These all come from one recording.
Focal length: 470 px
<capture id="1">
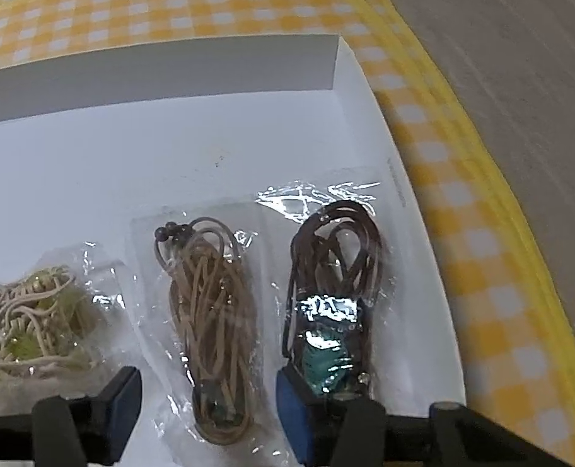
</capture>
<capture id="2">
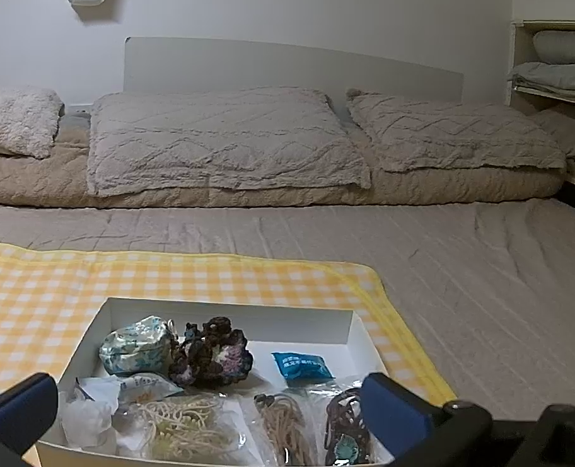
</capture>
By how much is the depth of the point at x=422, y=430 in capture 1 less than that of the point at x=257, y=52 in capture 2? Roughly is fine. 1.30 m
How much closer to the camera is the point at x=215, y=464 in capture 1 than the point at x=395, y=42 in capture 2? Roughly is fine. 1.29 m
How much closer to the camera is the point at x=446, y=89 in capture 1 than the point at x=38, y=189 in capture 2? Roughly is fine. 0.61 m
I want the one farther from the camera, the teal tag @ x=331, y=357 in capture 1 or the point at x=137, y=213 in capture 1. the point at x=137, y=213 in capture 1
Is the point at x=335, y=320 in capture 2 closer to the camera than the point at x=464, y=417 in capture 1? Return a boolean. false
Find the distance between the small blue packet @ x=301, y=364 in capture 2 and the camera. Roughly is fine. about 0.51 m
